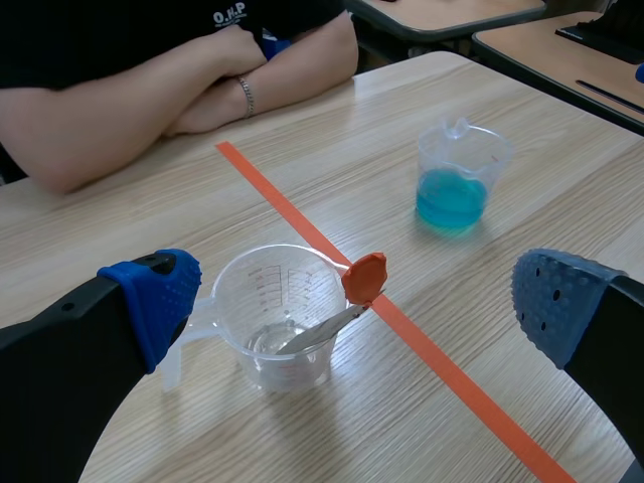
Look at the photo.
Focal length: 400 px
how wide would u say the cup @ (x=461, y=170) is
8.4 centimetres
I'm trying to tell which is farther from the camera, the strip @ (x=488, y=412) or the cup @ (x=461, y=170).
the cup
